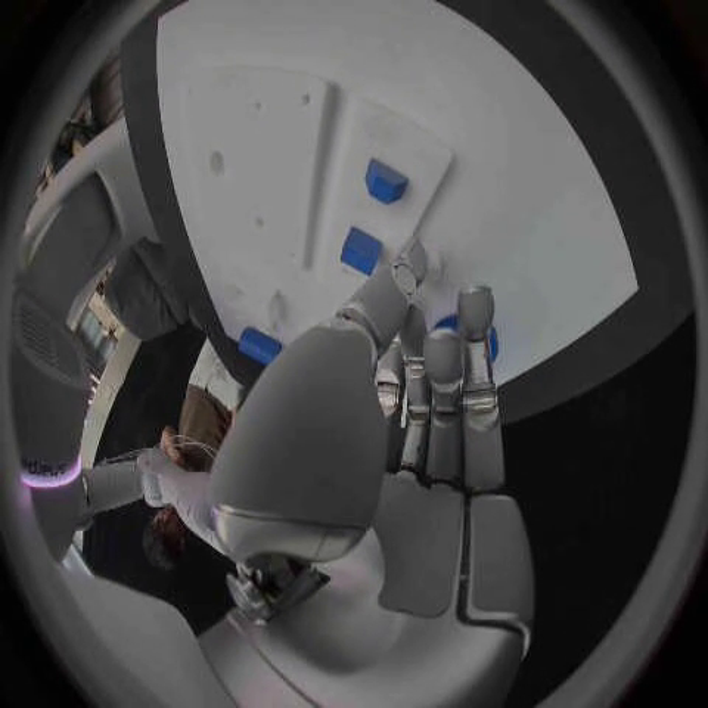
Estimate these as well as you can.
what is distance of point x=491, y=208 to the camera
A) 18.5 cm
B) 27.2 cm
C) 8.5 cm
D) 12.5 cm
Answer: C
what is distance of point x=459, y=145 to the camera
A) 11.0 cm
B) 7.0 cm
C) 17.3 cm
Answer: B
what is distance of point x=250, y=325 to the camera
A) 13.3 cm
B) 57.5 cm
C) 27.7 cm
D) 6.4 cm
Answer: C
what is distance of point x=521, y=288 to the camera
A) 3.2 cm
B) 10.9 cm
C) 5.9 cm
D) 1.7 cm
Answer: B
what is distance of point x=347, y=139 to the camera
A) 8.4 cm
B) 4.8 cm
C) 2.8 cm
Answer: A
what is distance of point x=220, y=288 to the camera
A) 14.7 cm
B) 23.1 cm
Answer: B
